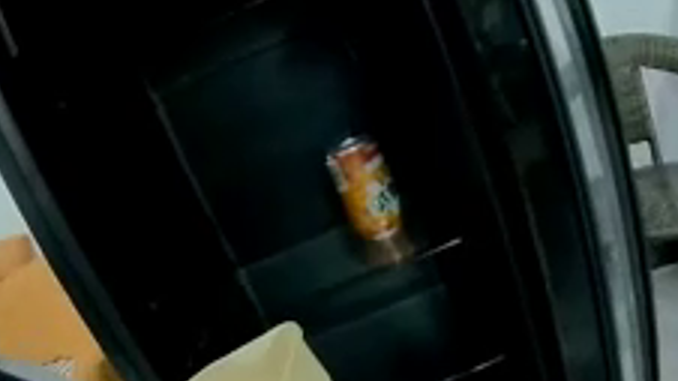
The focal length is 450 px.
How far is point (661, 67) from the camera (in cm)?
83.0
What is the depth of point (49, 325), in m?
1.38
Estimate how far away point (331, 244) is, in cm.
65.8
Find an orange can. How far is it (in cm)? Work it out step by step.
Location: (355, 163)
Edges: (347, 139), (386, 239)
Size in pixels = √((386 − 347)² + (239 − 139)²) = 107 px
True size ≈ 12.4 cm
Depth = focal length × true size / size in pixels = 450 × 12.4 / 107 = 52.1 cm
